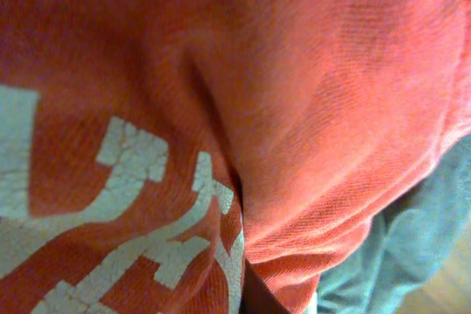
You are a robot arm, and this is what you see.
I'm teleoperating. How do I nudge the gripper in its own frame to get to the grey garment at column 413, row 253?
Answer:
right by 13.8 cm, down by 6.5 cm, forward by 6.7 cm
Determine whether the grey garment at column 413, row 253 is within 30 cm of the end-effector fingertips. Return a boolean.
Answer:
true
